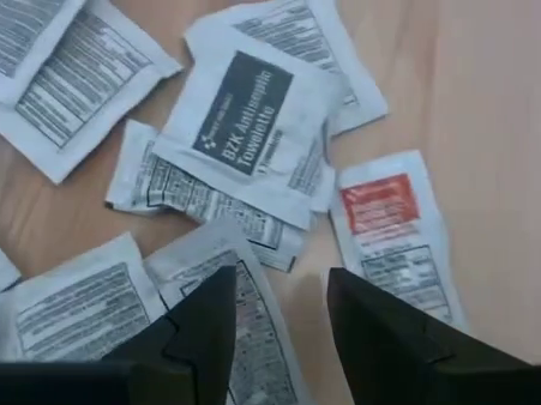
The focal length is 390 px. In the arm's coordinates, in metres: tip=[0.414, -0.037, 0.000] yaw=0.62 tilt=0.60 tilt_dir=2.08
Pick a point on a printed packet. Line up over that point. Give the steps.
Printed packet: at (248, 313)
Going straight down, the gripper lands at: (278, 282)
Offset right in the picture ≈ -0.009 m
Offset up in the picture ≈ -0.009 m
Picture right, in the arm's axes = (cos(yaw), sin(yaw)) = (cos(0.62), sin(0.62)) = (0.814, 0.581)
Picture up, in the arm's axes = (-sin(yaw), cos(yaw)) = (-0.581, 0.814)
Move = offset right * picture right + offset up * picture up = -0.009 * (0.814, 0.581) + (-0.009) * (-0.581, 0.814) = (-0.002, -0.013) m
New position = tip + move = (0.414, -0.037) + (-0.002, -0.013) = (0.412, -0.050) m
Length of the move = sqrt((-0.002)^2 + (-0.013)^2) = 0.013 m
Lined up before moving (within 0.02 m)? 0.013 < 0.02, so yes
